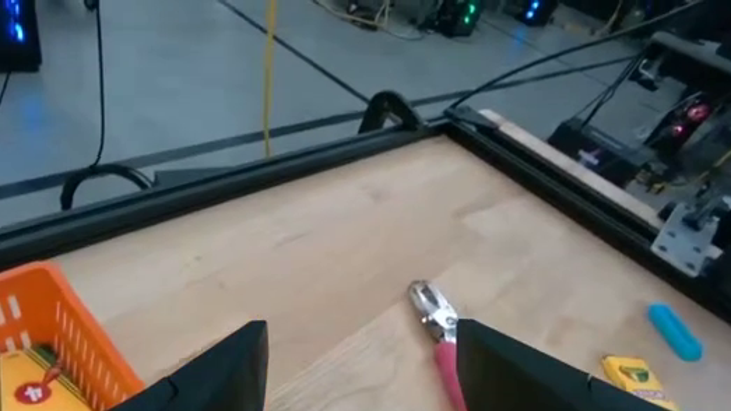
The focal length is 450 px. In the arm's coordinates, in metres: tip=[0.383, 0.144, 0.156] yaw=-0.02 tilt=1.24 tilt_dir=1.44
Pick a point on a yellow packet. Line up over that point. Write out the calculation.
Yellow packet: at (23, 385)
Going straight down, the gripper lands: below the picture
Gap right in the picture: about -0.114 m
Gap up in the picture: about 0.052 m
Picture right, in the arm's axes = (cos(yaw), sin(yaw)) = (cos(-0.02), sin(-0.02)) = (1.000, -0.020)
Picture up, in the arm's axes = (-sin(yaw), cos(yaw)) = (0.020, 1.000)
Move = gap right * picture right + gap up * picture up = -0.114 * (1.000, -0.020) + 0.052 * (0.020, 1.000) = (-0.113, 0.054) m
Target = tip + move = (0.383, 0.144) + (-0.113, 0.054) = (0.270, 0.198) m
Length of the move = sqrt((-0.113)^2 + 0.054^2) = 0.125 m
Lined up already (within 0.02 m)? 0.125 >= 0.02, so no
